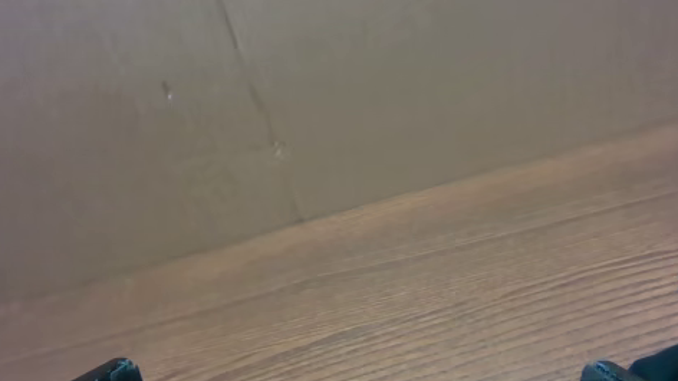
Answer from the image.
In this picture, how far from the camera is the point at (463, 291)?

The point at (463, 291) sits about 40.4 cm away.

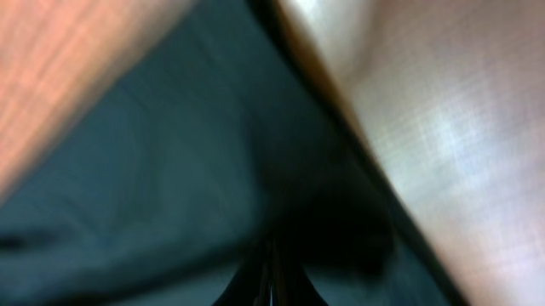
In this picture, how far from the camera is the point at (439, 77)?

The point at (439, 77) sits about 8.9 cm away.

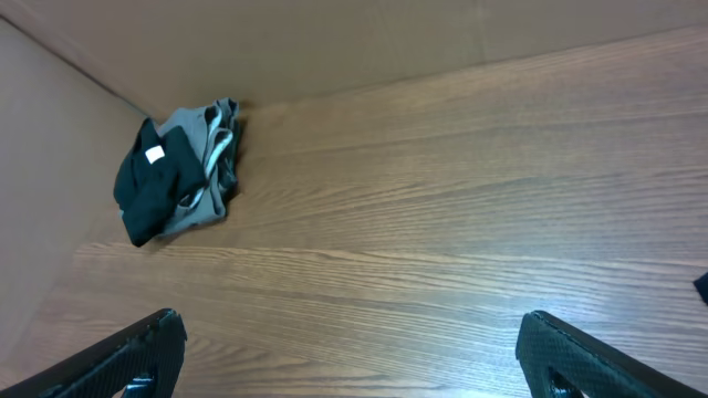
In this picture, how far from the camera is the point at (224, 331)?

The point at (224, 331) sits about 57.4 cm away.

